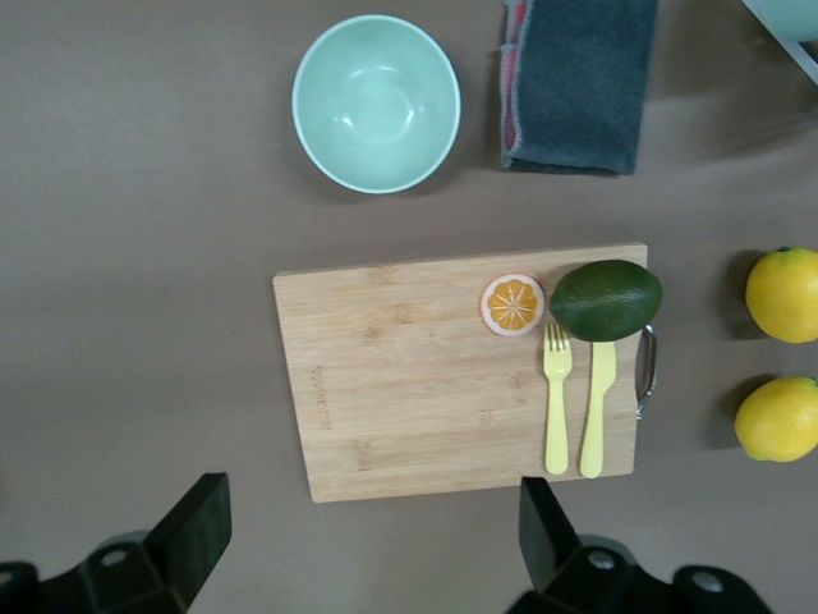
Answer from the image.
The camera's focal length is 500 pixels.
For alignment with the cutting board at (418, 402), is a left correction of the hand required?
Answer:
no
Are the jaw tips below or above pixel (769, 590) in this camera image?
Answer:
above
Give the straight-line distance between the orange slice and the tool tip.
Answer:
approximately 0.298 m
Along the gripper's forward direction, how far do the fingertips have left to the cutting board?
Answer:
approximately 0.300 m
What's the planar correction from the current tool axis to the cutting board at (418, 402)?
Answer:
right 0.020 m and down 0.063 m
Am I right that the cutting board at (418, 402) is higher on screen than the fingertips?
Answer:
yes
